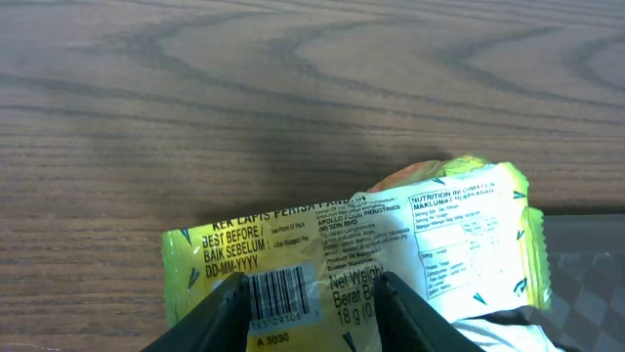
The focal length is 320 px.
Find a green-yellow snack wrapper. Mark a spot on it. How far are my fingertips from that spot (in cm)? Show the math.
Where the fingertips would meet: at (312, 289), depth ~ 9.5 cm
Green-yellow snack wrapper: at (443, 225), depth ~ 10.8 cm
Ahead = object depth - fingertip depth = 10.8 - 9.5 = 1.3 cm
Right of the fingertips ~ 4.5 cm
Down from the fingertips ~ -1.7 cm
Total distance = sqrt(ahead**2 + right**2 + down**2) = sqrt(1.3**2 + 4.5**2 + (-1.7)**2) = 5.0 cm
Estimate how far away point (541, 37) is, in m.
0.230
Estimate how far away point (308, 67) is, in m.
0.194
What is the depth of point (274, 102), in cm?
17.9
